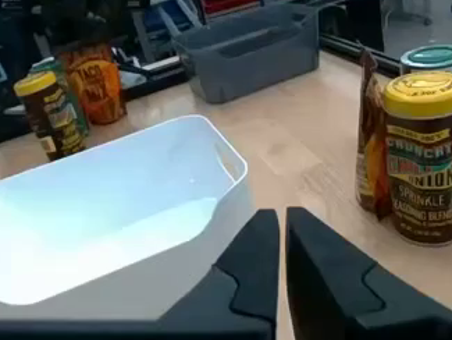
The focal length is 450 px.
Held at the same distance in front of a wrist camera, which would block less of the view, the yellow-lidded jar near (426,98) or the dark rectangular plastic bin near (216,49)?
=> The yellow-lidded jar.
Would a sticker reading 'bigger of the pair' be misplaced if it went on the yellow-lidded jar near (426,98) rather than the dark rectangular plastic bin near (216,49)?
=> Yes.
